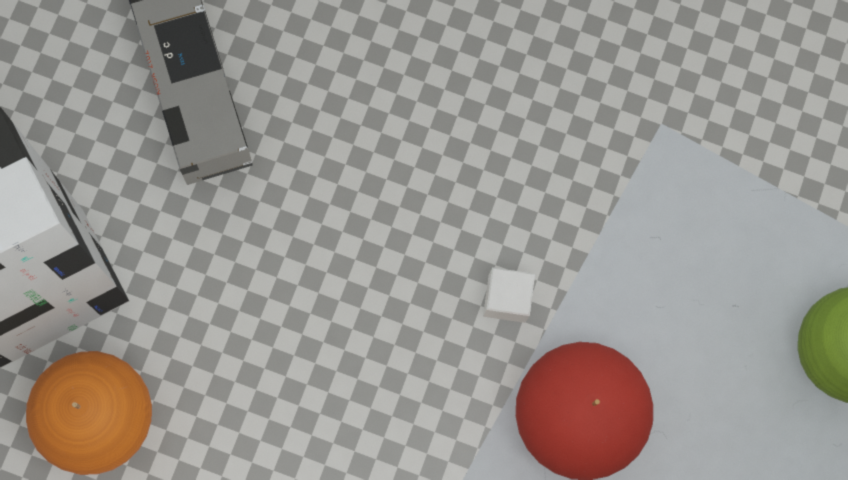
Operator: What's the distance from my viewpoint to pixel 11,130?
1. 0.230 m 2. 0.647 m 3. 0.386 m 4. 0.137 m
Robot: 2.
Operator: What's the distance from my viewpoint to the block located at 509,295?
1. 0.817 m 2. 1.241 m 3. 1.886 m
Robot: 1.
Operator: What's the distance from my viewpoint to pixel 317,340?
1. 0.832 m 2. 0.464 m
Robot: 1.
Operator: What's the distance from my viewpoint to pixel 540,421?
1. 0.766 m 2. 0.364 m 3. 1.612 m 4. 0.173 m
Robot: 1.
Operator: What's the distance from my viewpoint to pixel 430,34?
1. 0.402 m 2. 0.877 m 3. 1.911 m 4. 4.164 m
Robot: 2.
Operator: What's the distance from my viewpoint to pixel 179,148?
1. 1.215 m 2. 0.815 m
Robot: 2.
